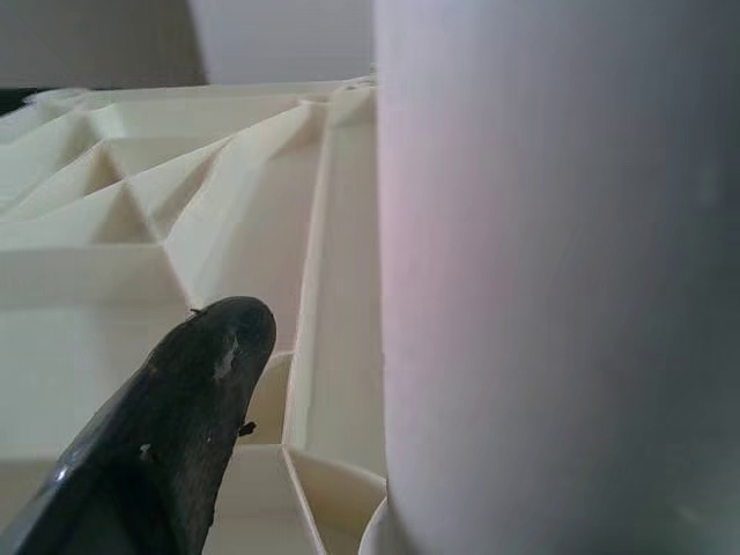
Question: Guess how far the spot at pixel x=390, y=515 is from the lens. Measure in mm. No need to be exact.
Answer: 68

Question: What is the distance between the camera and the spot at pixel x=235, y=359 (mm)? No need to be exact.
Answer: 78

Question: The spot at pixel x=483, y=163 from the spot at pixel x=235, y=359, distance (mm)? No need to be exact.
Answer: 56

Question: Estimate the distance from the camera to the spot at pixel x=697, y=515. Measure in mm. No need to be exact.
Answer: 45

